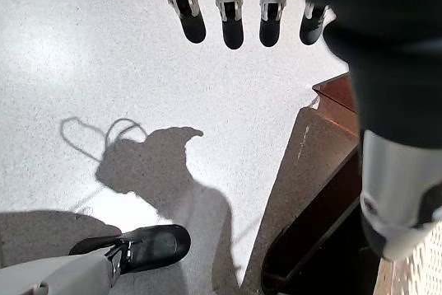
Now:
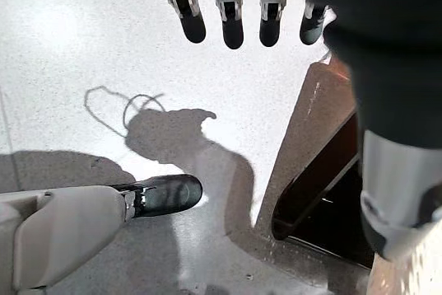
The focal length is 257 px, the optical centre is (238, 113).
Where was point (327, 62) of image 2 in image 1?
[315, 106]
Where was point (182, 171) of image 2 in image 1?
[169, 220]
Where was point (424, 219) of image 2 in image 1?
on the gripper
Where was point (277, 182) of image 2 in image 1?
[267, 231]
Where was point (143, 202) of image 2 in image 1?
[128, 257]
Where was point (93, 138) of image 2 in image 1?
[80, 186]
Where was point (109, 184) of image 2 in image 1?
[92, 237]
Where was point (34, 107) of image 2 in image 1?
[22, 154]
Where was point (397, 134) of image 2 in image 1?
on the gripper
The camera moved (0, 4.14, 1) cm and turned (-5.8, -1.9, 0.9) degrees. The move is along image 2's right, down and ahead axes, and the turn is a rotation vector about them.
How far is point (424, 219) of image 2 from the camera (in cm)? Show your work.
Match in image 1: it moves with the camera, so can't triangulate
Estimated depth ~ 7.9 cm
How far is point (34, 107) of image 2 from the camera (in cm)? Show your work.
Match in image 1: (22, 154)
Lens distortion: small
With the camera's turn undone = (22, 154) rotated by (5.8, 1.9, -0.9) degrees = (39, 130)
Parallax in y = 130 - 107 = 23 px
Pixels from centre = 130 - 113 = 17 px
Depth = (focal length * move down - pixels from centre * move ahead) / parallax = (257 * 4.14 - 17 * 1) / 23 = (1063.98 - 17) / 23 = 1046.98 / 23 = 45.5 cm
